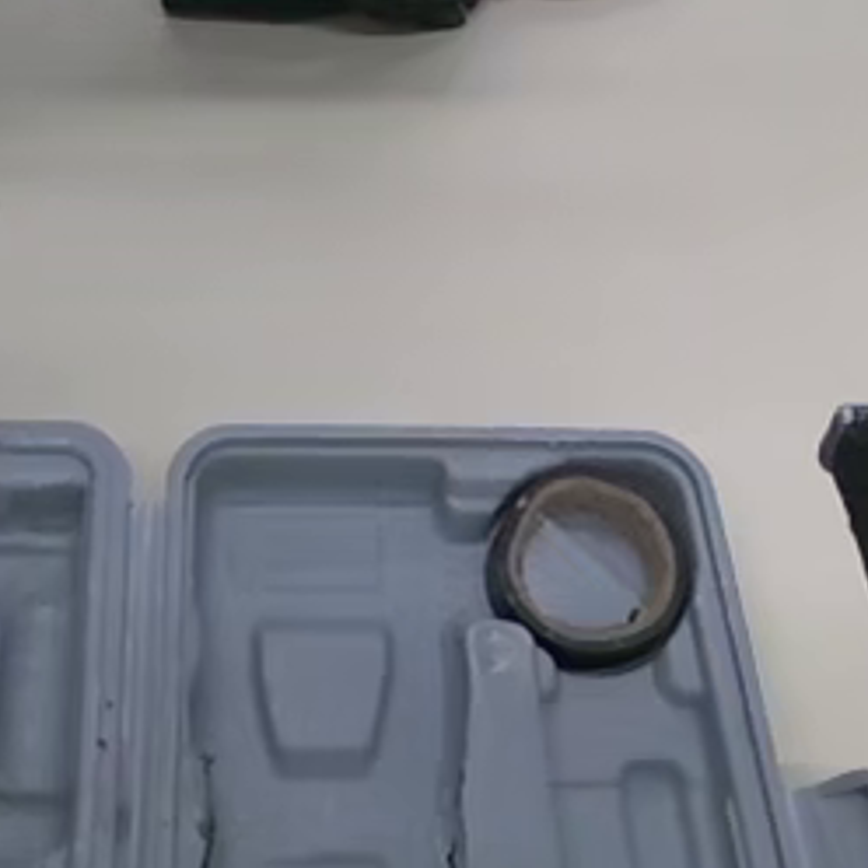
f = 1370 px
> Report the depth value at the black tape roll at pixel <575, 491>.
11.9 inches
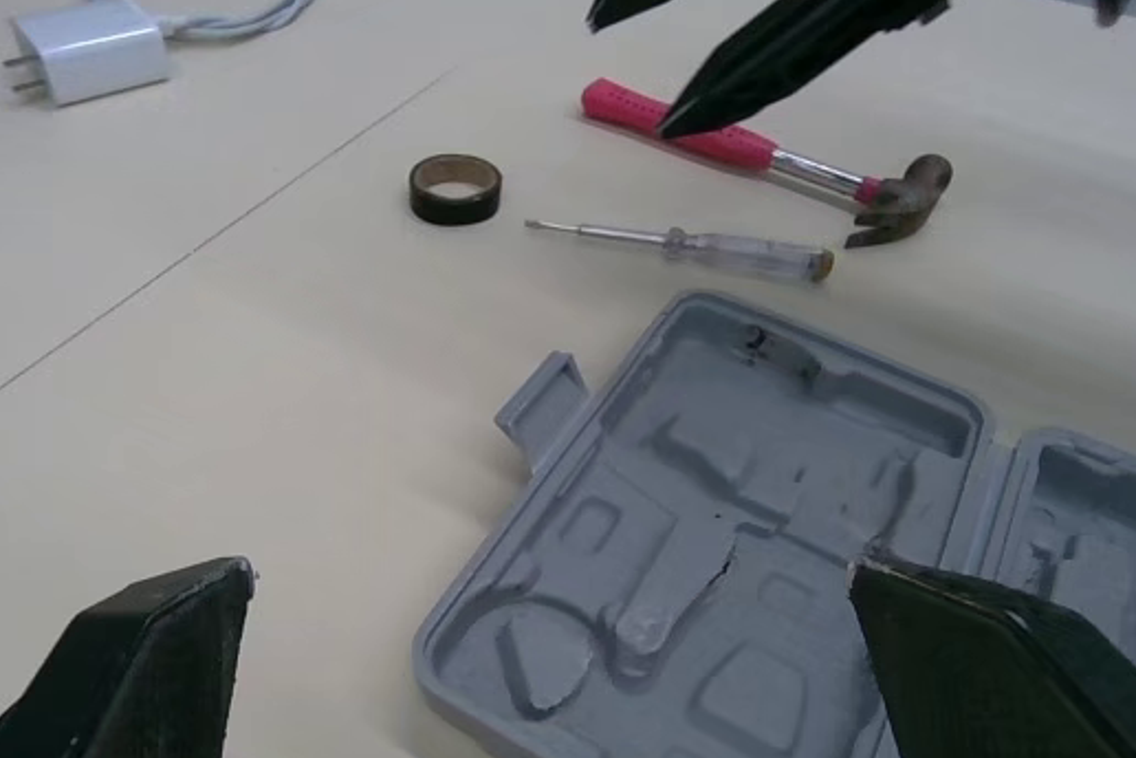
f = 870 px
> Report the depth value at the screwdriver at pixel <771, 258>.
14.7 inches
